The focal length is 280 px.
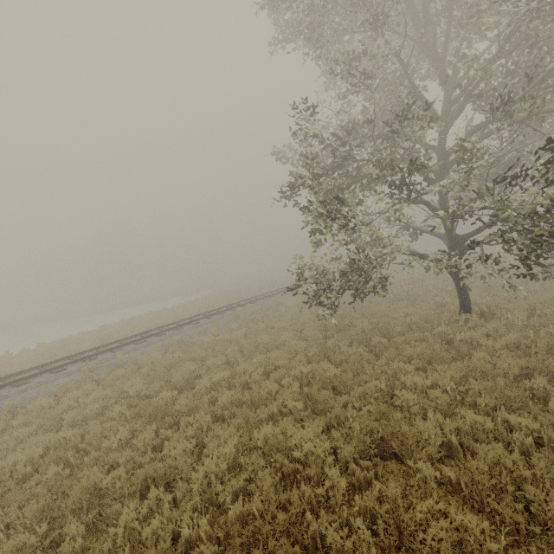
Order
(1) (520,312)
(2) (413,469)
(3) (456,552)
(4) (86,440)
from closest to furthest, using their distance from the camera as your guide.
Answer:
1. (3) (456,552)
2. (2) (413,469)
3. (4) (86,440)
4. (1) (520,312)

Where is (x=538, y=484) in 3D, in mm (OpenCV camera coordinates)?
(3602, 2852, 3811)

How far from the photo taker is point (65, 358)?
13.7 metres

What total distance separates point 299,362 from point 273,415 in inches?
117

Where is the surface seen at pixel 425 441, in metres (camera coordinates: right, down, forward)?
(2.57, 2.84, 4.80)

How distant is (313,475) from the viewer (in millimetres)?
4492

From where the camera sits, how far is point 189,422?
6797mm

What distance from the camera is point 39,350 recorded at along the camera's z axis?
63.8ft

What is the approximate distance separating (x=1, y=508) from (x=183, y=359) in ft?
22.1

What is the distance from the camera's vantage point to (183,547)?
12.2 feet

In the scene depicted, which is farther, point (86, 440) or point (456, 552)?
point (86, 440)

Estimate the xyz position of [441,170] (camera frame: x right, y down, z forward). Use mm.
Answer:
(6144, -3972, 10375)

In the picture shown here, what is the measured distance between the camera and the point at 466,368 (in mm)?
6789

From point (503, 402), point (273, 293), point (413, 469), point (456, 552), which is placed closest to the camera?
point (456, 552)

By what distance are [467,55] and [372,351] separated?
979 cm

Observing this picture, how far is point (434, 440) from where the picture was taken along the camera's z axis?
4.76 m

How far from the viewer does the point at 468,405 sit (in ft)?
19.7

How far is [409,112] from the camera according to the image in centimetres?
765

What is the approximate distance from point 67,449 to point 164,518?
3.53 metres

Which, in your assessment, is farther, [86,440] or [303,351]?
[303,351]

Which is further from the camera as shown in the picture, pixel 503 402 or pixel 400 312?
pixel 400 312

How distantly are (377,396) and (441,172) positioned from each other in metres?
8.55
